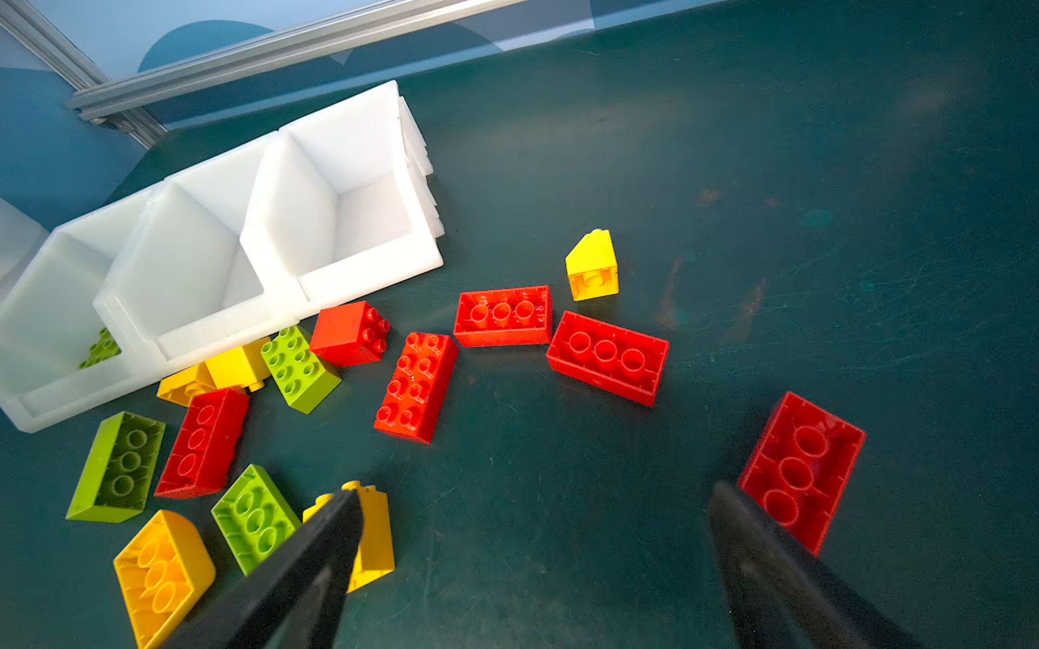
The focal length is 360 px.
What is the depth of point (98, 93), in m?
0.534
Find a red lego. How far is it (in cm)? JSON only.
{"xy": [795, 476], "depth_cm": 16.6}
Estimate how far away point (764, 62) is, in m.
0.348
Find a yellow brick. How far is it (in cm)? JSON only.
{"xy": [590, 260], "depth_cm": 23.9}
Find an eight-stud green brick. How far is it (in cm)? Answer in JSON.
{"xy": [304, 377], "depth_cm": 26.4}
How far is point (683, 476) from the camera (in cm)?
19.1
